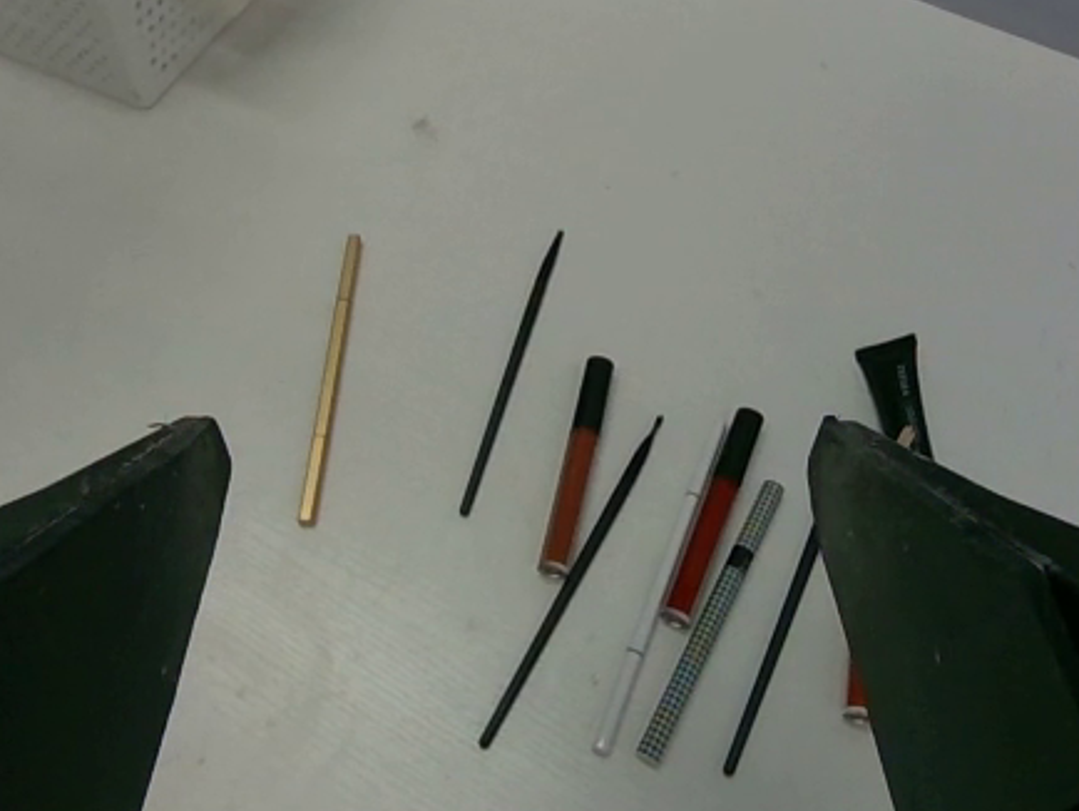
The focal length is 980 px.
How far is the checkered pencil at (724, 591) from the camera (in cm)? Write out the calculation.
True span: about 12.6 cm
Edges: (647, 759), (775, 484)
Span in the image = sqrt((775 - 647)^2 + (759 - 484)^2) = 303 px
Distance = focal length * true span / span in the image = 980 * 12.6 / 303 = 40.8 cm
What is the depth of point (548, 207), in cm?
51.4
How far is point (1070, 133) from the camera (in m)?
0.557
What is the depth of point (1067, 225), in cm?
51.9
